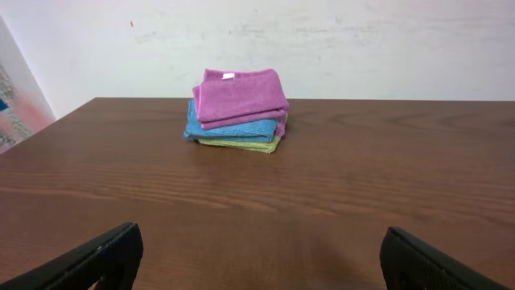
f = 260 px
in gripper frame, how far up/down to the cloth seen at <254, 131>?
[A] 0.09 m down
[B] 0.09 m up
[A] 0.09 m down
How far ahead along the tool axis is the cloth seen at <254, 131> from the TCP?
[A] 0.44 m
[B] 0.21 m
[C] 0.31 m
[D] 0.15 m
[C] 0.31 m
